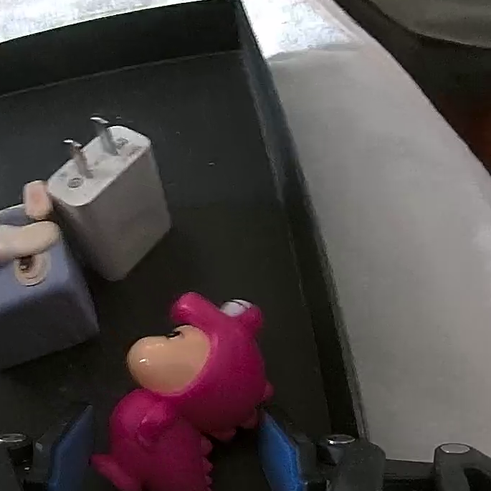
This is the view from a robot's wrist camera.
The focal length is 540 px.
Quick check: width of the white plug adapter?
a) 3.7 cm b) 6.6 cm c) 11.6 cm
a
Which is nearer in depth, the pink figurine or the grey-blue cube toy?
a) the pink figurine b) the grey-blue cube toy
a
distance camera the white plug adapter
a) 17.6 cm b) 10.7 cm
a
